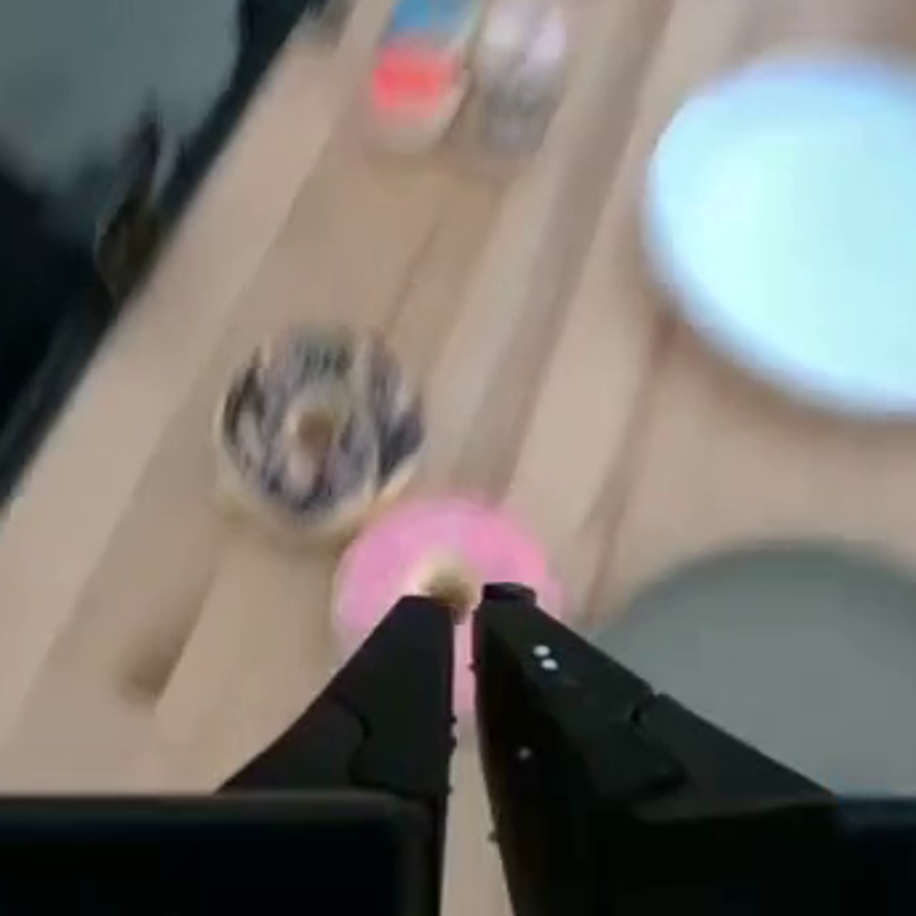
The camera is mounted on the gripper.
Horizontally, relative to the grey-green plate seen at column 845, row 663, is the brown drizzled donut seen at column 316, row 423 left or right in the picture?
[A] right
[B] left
B

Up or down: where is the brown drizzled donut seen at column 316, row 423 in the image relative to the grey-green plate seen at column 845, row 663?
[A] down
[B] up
B

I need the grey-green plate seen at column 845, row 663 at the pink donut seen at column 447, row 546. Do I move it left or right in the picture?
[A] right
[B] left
B

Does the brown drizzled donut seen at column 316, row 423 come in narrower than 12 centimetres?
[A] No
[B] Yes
B

